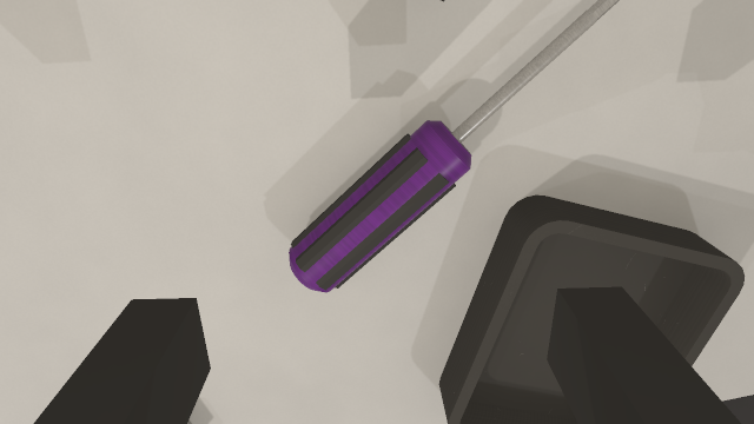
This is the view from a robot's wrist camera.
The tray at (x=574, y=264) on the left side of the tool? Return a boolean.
false

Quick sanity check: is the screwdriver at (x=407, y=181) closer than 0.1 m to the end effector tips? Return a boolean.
true

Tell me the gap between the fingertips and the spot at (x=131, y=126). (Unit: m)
0.106

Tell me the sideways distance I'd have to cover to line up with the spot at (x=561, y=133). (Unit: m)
right: 0.062

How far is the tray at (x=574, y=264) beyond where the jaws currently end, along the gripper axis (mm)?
67

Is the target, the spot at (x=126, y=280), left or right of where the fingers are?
left

